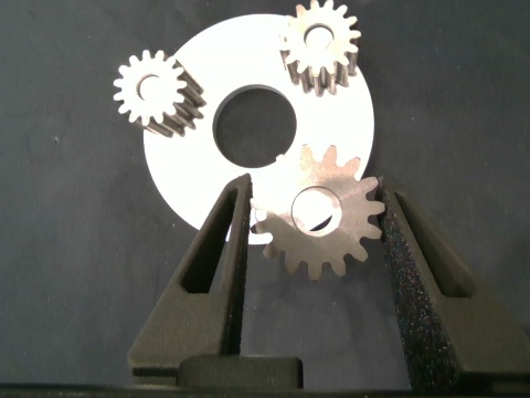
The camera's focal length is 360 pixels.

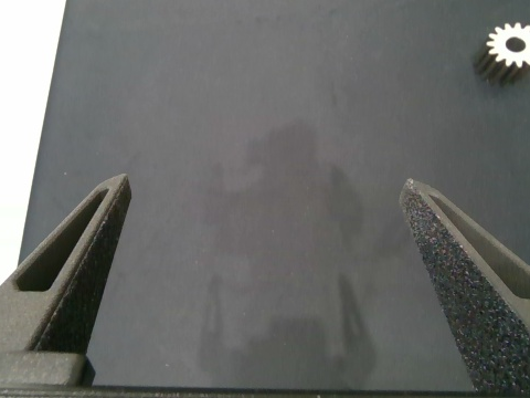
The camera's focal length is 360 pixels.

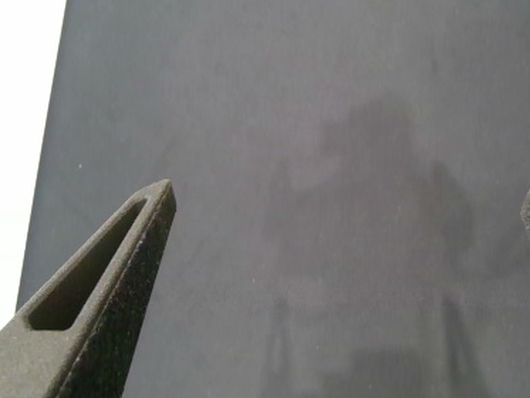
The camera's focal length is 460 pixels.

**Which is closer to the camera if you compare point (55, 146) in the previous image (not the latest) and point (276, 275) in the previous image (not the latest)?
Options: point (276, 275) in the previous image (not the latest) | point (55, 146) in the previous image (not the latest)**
point (276, 275) in the previous image (not the latest)

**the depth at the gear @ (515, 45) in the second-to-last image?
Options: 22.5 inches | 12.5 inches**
12.5 inches

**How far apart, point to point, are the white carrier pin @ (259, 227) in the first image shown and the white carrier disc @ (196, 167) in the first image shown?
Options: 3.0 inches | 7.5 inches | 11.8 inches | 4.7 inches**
4.7 inches

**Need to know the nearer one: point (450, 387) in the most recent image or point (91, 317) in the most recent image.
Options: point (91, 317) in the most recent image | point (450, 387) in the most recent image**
point (91, 317) in the most recent image

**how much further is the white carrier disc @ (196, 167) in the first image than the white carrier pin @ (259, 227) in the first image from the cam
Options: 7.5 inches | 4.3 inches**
4.3 inches

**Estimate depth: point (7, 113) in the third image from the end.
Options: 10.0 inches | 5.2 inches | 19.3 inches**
10.0 inches

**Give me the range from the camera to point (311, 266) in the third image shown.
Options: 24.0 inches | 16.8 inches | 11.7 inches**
11.7 inches

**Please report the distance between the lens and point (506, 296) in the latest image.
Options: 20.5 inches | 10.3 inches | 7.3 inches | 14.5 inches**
10.3 inches

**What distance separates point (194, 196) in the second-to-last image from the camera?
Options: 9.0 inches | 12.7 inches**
12.7 inches

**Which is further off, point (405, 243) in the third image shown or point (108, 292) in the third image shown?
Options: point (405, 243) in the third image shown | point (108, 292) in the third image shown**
point (405, 243) in the third image shown

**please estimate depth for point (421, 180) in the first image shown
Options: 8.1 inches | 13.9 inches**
8.1 inches

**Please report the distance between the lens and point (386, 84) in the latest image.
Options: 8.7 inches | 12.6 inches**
12.6 inches

